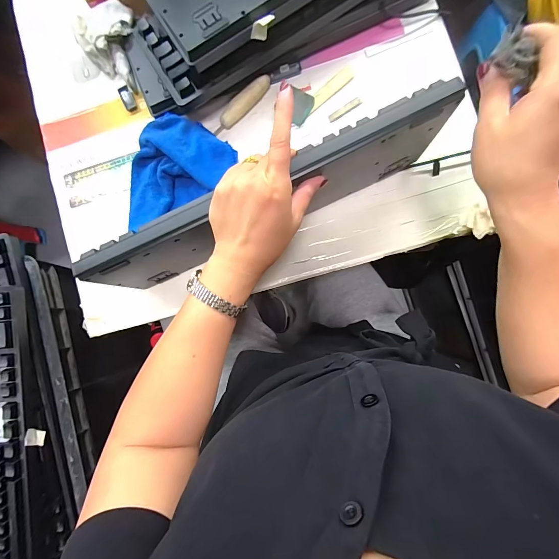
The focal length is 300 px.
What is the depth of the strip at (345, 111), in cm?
43.9
